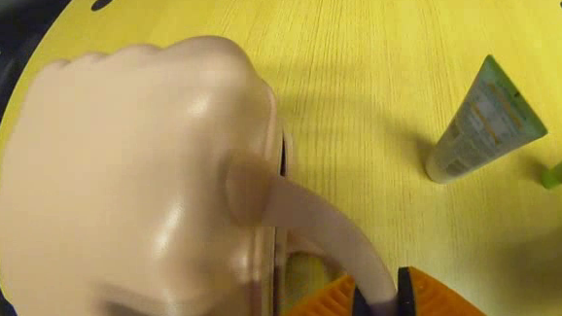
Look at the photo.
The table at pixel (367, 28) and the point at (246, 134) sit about 26.6 cm from each other.
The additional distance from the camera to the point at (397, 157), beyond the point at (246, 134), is 13.2 cm.
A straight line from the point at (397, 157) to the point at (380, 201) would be 5.0 cm long.
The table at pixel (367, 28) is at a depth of 32.0 cm.
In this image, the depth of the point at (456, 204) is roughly 24.4 cm.
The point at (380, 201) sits 25.7 cm from the camera.
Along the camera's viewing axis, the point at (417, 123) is 27.4 cm out.
